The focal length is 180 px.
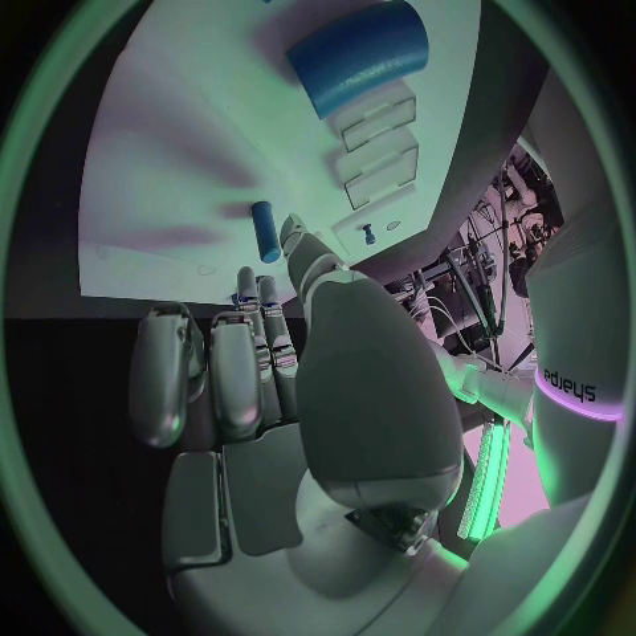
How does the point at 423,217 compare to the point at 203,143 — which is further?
the point at 423,217

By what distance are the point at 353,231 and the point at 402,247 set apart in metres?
0.203

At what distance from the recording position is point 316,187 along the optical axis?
0.145 m

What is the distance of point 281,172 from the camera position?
0.119 meters

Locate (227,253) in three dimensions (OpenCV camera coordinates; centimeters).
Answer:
(-9.6, -5.7, 18.2)

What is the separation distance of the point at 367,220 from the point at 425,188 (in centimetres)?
9.0

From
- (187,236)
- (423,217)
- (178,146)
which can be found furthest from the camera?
(423,217)

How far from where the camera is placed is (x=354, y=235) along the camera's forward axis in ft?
0.766

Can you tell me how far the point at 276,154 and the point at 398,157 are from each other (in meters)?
0.093

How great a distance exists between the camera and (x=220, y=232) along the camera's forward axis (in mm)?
149

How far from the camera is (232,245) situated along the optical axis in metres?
0.174

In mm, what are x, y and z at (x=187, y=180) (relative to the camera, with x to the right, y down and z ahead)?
(-85, -74, 89)

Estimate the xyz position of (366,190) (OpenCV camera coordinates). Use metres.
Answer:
(0.047, -0.089, 0.138)

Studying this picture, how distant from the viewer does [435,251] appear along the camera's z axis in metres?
0.476

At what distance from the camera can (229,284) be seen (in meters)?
0.247

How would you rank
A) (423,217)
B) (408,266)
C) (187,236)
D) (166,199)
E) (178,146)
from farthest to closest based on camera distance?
1. (408,266)
2. (423,217)
3. (187,236)
4. (166,199)
5. (178,146)

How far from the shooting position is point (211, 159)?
8.6 centimetres

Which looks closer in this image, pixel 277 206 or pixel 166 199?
pixel 166 199

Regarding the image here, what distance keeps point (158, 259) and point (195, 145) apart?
115mm

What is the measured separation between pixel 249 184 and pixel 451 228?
454mm

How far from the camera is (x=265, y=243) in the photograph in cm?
12.0

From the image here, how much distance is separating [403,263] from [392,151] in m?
0.432

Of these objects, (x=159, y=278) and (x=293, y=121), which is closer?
(x=293, y=121)
